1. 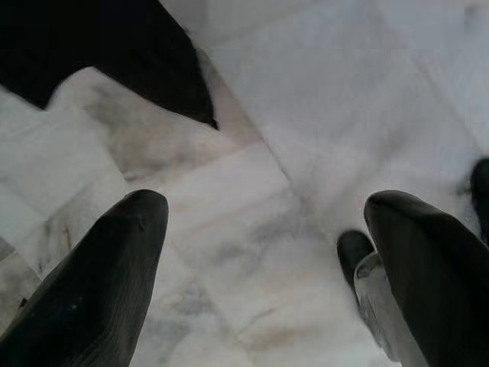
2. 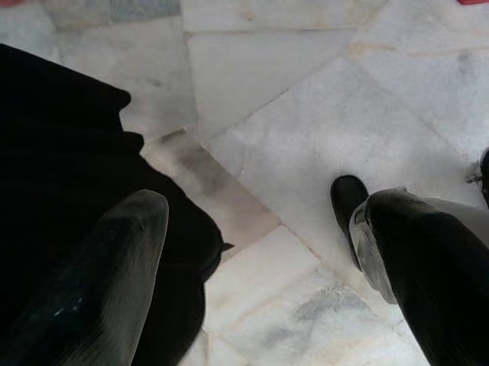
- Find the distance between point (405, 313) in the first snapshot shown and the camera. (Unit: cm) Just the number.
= 8
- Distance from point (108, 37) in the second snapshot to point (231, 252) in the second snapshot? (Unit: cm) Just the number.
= 55
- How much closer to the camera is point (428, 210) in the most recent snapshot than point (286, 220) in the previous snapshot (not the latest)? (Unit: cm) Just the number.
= 56
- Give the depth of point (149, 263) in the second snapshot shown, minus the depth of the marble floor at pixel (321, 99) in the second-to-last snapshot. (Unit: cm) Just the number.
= -54
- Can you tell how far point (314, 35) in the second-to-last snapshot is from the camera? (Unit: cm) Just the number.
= 63
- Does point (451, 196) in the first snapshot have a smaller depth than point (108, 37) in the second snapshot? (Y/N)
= Y
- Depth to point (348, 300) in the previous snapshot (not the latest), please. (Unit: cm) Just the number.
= 61
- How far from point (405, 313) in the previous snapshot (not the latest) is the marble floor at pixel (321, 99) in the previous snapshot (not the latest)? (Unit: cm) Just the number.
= 59
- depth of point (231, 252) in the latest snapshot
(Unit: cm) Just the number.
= 67
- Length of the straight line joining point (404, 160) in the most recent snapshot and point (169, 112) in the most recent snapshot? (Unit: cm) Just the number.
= 49
